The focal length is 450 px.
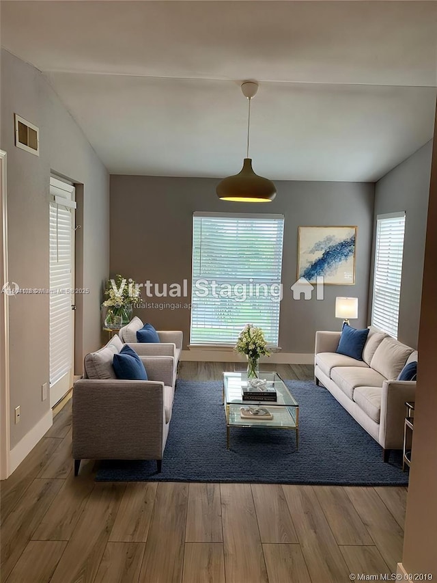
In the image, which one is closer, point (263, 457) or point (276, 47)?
point (276, 47)

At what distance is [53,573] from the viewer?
2322 millimetres

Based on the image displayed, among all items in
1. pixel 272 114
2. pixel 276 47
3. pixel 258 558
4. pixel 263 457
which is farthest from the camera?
pixel 272 114

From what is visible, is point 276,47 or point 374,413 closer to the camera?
point 276,47

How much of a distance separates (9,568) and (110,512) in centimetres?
66

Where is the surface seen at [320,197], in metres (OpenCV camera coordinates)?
(1.48, -1.36, 6.52)

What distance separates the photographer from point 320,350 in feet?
19.1

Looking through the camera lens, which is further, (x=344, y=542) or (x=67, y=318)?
(x=67, y=318)

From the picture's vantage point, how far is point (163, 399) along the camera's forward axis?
131 inches

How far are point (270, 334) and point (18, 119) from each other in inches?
178

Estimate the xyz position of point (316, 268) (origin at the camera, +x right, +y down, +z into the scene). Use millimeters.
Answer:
(1434, -340, 6594)

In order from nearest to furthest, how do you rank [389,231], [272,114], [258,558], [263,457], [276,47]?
1. [258,558]
2. [276,47]
3. [263,457]
4. [272,114]
5. [389,231]

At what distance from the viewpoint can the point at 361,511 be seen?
299 centimetres

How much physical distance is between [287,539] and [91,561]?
1121 mm

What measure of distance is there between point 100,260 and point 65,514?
366 centimetres

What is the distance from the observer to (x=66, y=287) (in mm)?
4812

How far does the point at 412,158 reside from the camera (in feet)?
17.3

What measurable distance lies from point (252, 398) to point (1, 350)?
2.09 meters

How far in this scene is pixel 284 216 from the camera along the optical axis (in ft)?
21.5

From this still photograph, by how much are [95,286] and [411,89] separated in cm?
412

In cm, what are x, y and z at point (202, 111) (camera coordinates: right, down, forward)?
(-16, -179, 447)

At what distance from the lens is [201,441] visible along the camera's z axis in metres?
3.96

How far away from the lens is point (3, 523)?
271 centimetres
